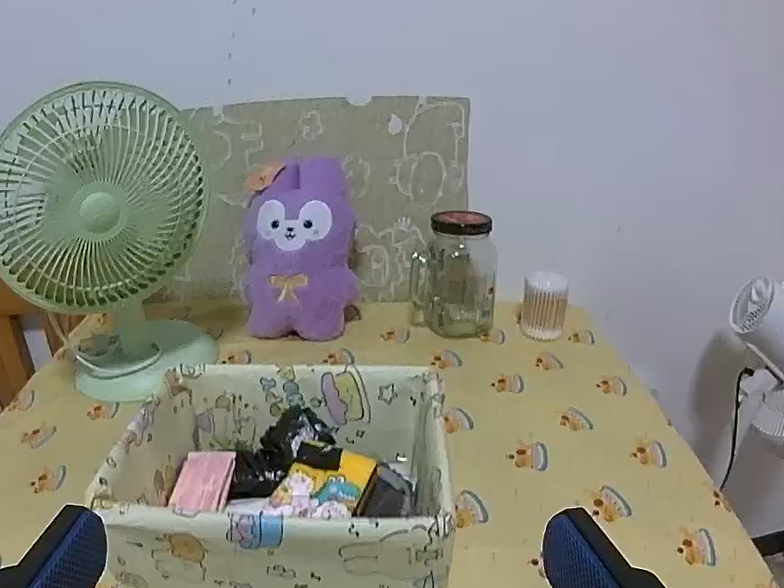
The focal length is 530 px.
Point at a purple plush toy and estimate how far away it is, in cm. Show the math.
Pixel: (301, 223)
Opposite edges: (248, 248), (350, 248)
Apparent span = 350 - 248 = 102 px
Real span ≈ 12.1 cm
Depth = focal length × real span / apparent span = 530 × 12.1 / 102 = 62.9 cm
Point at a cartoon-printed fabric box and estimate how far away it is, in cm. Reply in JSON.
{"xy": [349, 572], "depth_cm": 25.5}
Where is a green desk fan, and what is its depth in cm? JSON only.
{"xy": [91, 188], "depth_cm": 39.2}
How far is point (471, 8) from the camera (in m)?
0.533
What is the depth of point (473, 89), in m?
0.585
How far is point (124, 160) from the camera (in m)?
0.407
